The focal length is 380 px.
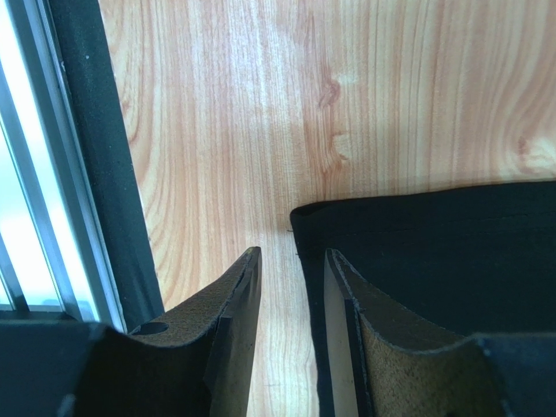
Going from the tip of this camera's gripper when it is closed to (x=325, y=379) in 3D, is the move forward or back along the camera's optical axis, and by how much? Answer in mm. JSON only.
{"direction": "forward", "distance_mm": 46}

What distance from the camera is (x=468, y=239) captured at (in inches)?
6.03

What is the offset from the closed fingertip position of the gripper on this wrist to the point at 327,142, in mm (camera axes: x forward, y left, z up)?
(2, -14, 47)

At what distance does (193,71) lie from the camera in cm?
14.9

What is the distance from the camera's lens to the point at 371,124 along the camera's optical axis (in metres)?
0.14

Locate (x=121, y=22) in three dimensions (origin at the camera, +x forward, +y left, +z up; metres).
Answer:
(0.147, 0.060, 0.072)

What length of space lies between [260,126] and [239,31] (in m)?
0.04

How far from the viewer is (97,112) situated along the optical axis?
0.18 m

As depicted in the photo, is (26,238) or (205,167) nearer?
(205,167)

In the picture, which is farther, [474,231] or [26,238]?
[26,238]

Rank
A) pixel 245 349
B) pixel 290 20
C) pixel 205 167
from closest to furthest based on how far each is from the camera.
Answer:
pixel 245 349, pixel 290 20, pixel 205 167

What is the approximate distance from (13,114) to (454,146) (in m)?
0.19

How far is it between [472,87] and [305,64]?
6.2 centimetres

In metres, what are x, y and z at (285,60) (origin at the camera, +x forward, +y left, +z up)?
(0.142, -0.003, 0.056)

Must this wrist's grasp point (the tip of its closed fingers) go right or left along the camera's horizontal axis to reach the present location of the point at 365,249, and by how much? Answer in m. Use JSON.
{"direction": "right", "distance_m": 0.032}

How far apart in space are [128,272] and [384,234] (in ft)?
0.47

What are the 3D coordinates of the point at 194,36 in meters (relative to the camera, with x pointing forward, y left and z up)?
(0.144, 0.031, 0.065)

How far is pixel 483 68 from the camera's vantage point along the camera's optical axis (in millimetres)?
132

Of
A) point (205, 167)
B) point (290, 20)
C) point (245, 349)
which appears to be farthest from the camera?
point (205, 167)

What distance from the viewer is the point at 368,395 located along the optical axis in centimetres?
6.3

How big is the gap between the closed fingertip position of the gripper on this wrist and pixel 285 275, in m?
0.03

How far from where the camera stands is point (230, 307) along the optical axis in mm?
88

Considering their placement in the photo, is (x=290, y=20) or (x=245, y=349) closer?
(x=245, y=349)

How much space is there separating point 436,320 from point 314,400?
8.3cm

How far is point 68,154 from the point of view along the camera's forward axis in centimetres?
18.5

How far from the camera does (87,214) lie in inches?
7.79

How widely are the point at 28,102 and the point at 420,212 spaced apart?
0.17 metres
